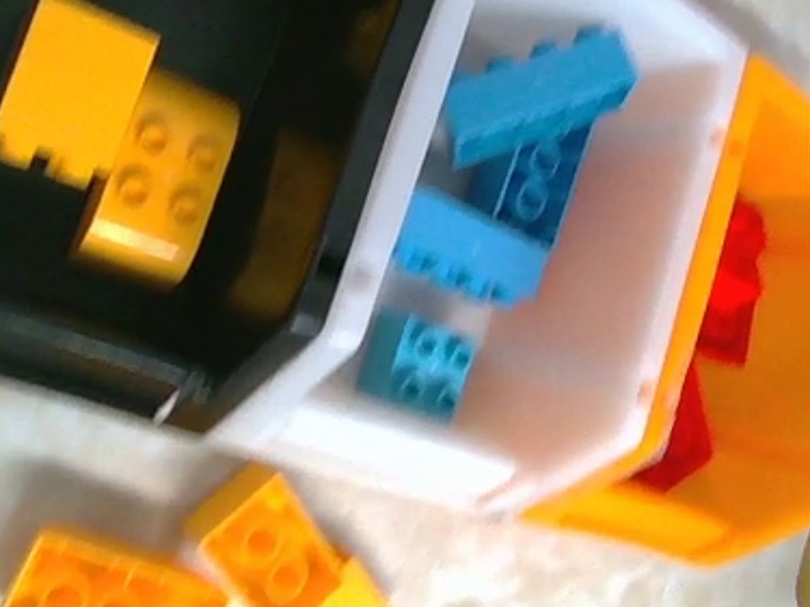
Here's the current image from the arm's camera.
[request] Compute the norm of the vector from the orange bin seen at (x=787, y=411) to the blue brick seen at (x=519, y=104). (in centimetres)
[reply] 18.7
[request] I want to know how far the orange bin is from the camera. (in centimetres)
[reply] 35.3
